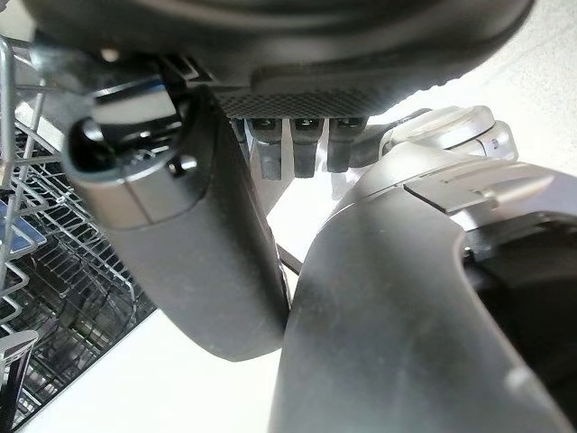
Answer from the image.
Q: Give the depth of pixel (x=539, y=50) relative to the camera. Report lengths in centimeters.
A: ~49.3 centimeters
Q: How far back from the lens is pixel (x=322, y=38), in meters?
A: ~0.045 meters
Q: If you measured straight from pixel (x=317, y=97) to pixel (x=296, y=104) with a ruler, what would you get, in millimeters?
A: ~7 millimeters
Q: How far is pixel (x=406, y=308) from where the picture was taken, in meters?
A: ~0.060 meters
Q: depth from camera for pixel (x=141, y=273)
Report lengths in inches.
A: ~2.5 inches
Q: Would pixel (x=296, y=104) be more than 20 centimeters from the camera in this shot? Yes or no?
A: no
